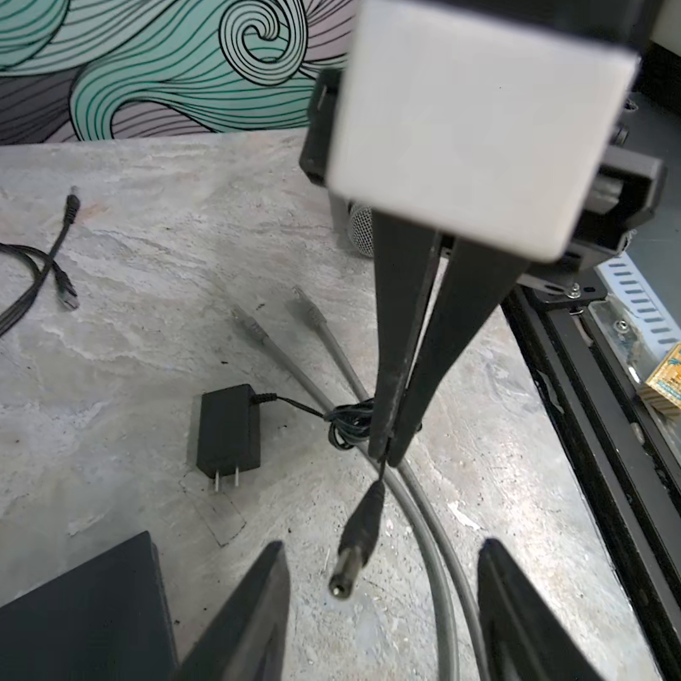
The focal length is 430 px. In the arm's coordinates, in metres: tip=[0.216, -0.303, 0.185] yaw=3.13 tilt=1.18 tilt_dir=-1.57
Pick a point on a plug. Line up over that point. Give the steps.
Plug: at (354, 550)
Where the gripper would land: (379, 563)
Error right in the image ~ -0.005 m
Error up in the image ~ 0.002 m
Image right, in the arm's axes = (cos(yaw), sin(yaw)) = (cos(3.13), sin(3.13)) = (-1.000, 0.012)
Image up, in the arm's axes = (-sin(yaw), cos(yaw)) = (-0.012, -1.000)
Move = error right * image right + error up * image up = -0.005 * (-1.000, 0.012) + 0.002 * (-0.012, -1.000) = (0.005, -0.002) m
New position = tip + move = (0.216, -0.303) + (0.005, -0.002) = (0.221, -0.305) m
Length of the move = sqrt(0.005**2 + (-0.002)**2) = 0.005 m
Already lined up (within 0.02 m)? 0.005 < 0.02, so yes
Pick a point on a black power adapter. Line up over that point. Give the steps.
Black power adapter: at (227, 429)
Where the gripper would land: (379, 563)
Error right in the image ~ -0.104 m
Error up in the image ~ 0.108 m
Image right, in the arm's axes = (cos(yaw), sin(yaw)) = (cos(3.13), sin(3.13)) = (-1.000, 0.012)
Image up, in the arm's axes = (-sin(yaw), cos(yaw)) = (-0.012, -1.000)
Move = error right * image right + error up * image up = -0.104 * (-1.000, 0.012) + 0.108 * (-0.012, -1.000) = (0.103, -0.109) m
New position = tip + move = (0.216, -0.303) + (0.103, -0.109) = (0.319, -0.412) m
Length of the move = sqrt(0.103**2 + (-0.109)**2) = 0.150 m
Already lined up (within 0.02 m)? 0.150 >= 0.02, so no
